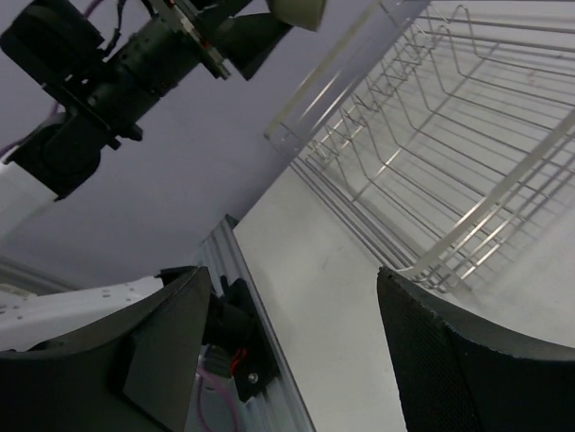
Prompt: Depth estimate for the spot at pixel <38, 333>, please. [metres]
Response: The depth is 0.406 metres.

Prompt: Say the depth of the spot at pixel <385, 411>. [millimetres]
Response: It's 357 millimetres away.

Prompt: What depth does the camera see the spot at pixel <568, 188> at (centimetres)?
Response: 33.7 centimetres.

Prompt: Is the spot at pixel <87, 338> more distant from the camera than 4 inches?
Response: no

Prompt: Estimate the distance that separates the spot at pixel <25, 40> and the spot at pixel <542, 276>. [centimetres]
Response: Around 47.5 centimetres.

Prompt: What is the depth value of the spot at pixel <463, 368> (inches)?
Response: Roughly 2.8 inches.

